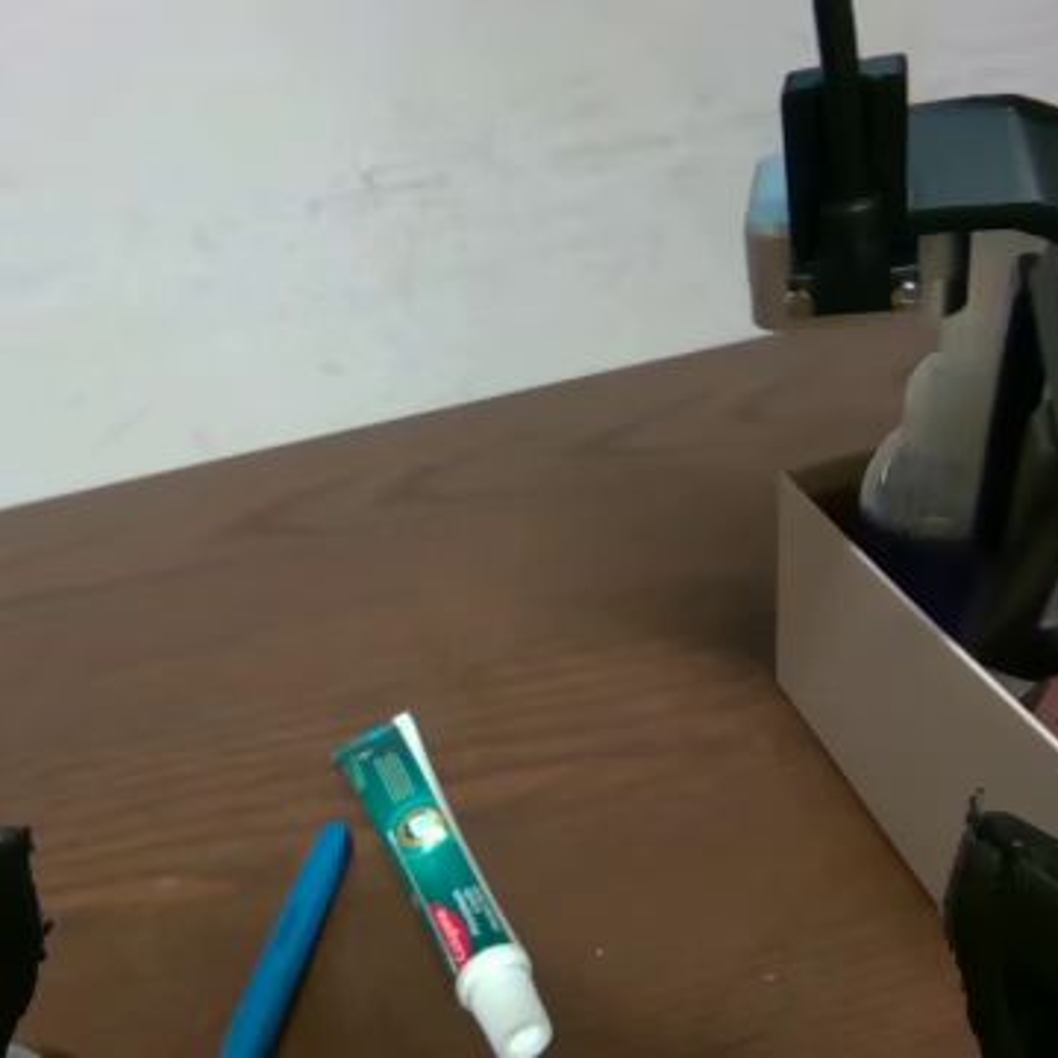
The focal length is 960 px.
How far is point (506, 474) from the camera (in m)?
0.54
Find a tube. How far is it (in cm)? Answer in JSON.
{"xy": [386, 765], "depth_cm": 33.3}
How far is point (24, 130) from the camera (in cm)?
50.5
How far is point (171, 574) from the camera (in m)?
0.50
